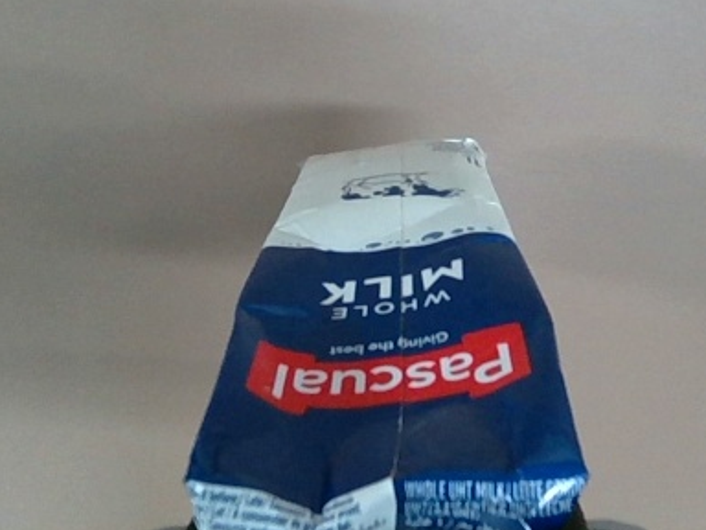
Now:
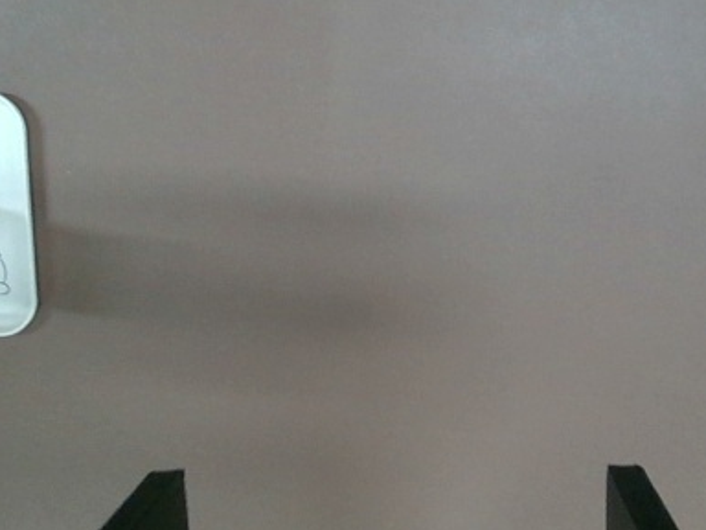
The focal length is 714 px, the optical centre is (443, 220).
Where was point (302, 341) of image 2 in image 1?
[116, 360]
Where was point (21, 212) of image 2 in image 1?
out of view
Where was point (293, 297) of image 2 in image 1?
[100, 305]
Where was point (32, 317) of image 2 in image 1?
out of view
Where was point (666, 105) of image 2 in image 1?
[630, 77]
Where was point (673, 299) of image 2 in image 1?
[611, 329]
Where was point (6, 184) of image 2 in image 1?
out of view
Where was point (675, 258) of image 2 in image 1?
[619, 279]
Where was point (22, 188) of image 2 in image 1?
out of view
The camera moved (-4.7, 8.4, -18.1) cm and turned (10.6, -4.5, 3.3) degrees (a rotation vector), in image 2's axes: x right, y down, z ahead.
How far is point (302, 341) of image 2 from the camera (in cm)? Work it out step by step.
Same point in image 1: (116, 360)
Lens distortion: small
Corrected for the turn = (116, 360) rotated by (-10.6, 4.5, -3.3) degrees = (178, 515)
Shift in y = 515 - 341 = 174 px
Pixels from centre = 515 - 220 = 295 px
Depth = (focal length * move down - pixels from centre * move ahead) / shift = (714 * 8.4 - 295 * (-18.1)) / 174 = (5997.6 - (-5339.5)) / 174 = 11337.1 / 174 = 65.2 cm
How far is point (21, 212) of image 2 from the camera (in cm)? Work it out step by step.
Same point in image 1: out of view, so can't triangulate
Depth by eye ≈ 62.9 cm
